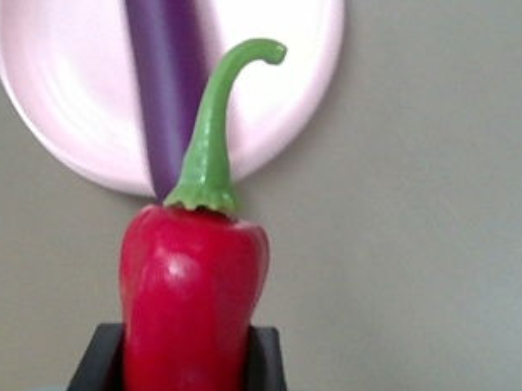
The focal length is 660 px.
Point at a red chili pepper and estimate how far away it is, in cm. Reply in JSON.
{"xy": [194, 261], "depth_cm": 13.5}
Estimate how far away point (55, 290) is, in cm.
39.5
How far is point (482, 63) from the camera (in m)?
0.34
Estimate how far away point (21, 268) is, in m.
0.40
